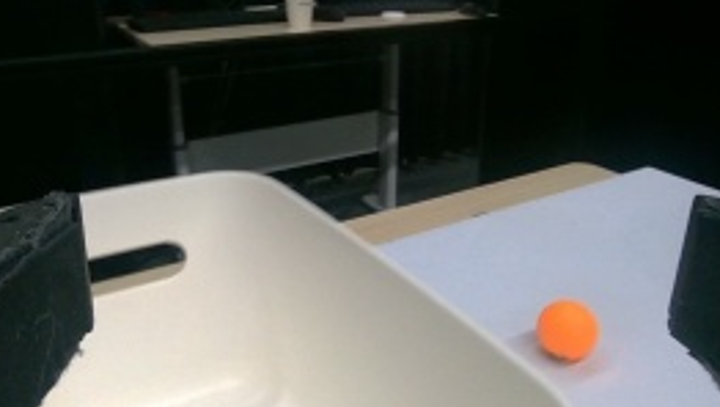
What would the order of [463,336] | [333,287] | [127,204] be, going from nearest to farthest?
[463,336] < [333,287] < [127,204]

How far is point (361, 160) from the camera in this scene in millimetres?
2492

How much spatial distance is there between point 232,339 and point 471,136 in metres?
2.371

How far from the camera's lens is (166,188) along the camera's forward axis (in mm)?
335

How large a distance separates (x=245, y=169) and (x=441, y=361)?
1.766 meters

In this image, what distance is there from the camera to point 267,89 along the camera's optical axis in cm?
191.1

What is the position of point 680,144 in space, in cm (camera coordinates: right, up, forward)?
(70.6, 13.2, 134.8)

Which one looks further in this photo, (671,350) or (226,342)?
(671,350)

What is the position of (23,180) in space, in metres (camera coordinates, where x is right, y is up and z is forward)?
(-0.867, 0.060, 1.483)

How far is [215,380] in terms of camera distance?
38.7 centimetres

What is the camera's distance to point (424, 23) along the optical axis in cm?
137.3

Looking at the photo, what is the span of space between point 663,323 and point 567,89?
125.5cm

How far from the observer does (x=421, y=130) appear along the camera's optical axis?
2531mm

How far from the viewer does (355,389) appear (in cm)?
29.5

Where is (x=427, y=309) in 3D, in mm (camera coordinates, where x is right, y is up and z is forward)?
(26, -41, 234)

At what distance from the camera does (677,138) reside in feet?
4.430

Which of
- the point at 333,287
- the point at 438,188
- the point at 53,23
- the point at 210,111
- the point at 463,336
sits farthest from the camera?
the point at 438,188

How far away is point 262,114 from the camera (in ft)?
6.341

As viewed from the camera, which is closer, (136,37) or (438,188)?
(136,37)

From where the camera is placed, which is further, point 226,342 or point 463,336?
point 226,342

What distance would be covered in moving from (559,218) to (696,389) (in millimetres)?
250

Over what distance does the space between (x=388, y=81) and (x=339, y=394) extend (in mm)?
1625

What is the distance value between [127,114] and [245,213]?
1404 mm
